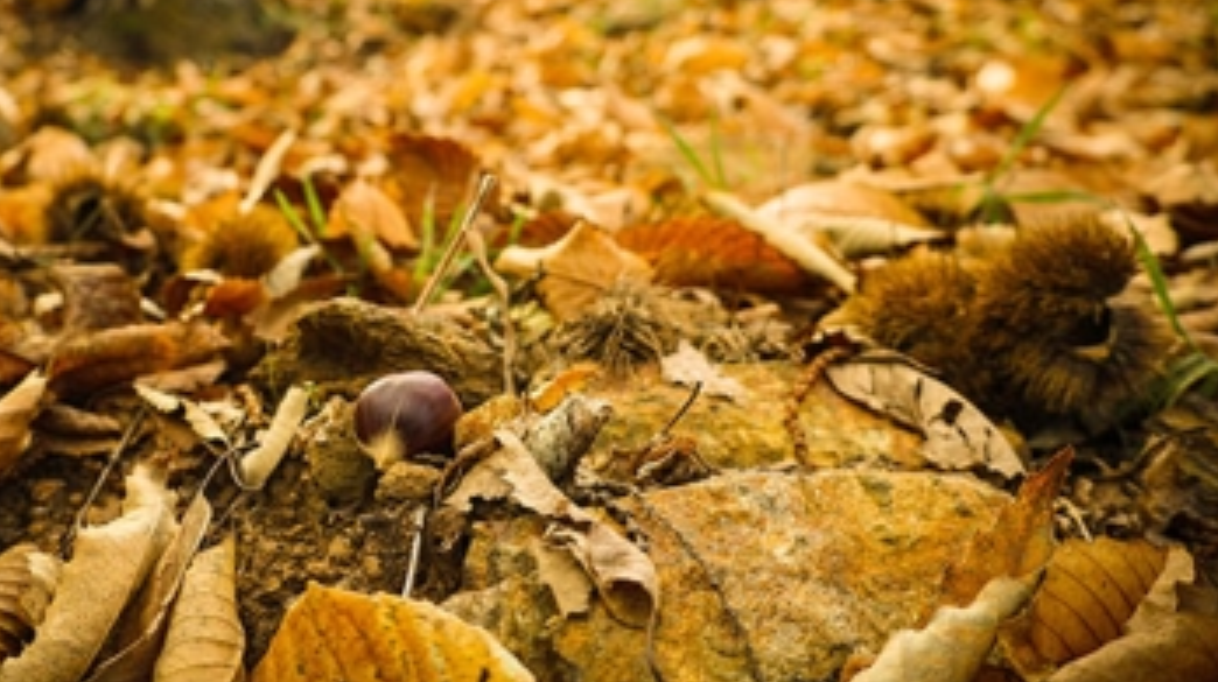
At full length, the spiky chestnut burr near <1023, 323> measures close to 97 mm.
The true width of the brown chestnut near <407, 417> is 26 mm.
